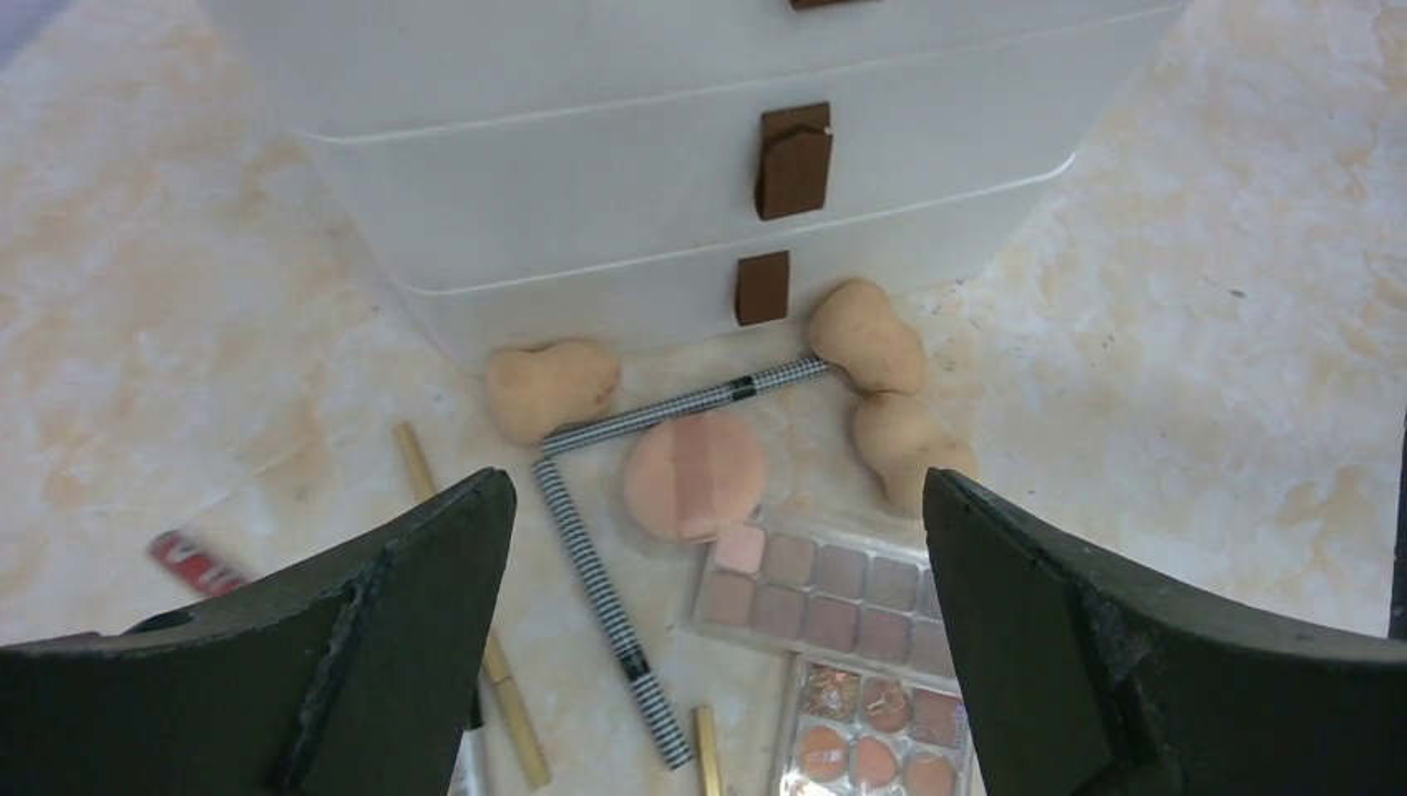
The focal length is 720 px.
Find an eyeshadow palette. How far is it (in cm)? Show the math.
Pixel: (818, 589)
Edge pixels: (823, 654), (849, 534)
Apparent size = sqrt((849 - 823)**2 + (654 - 534)**2) = 123 px
Real size ~ 4.9 cm
Depth = focal length * real size / apparent size = 720 * 4.9 / 123 = 28.7 cm
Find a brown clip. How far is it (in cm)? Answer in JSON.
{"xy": [793, 173], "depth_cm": 21.9}
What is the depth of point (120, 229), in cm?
33.1
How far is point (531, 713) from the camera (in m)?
0.269
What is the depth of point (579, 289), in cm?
26.3
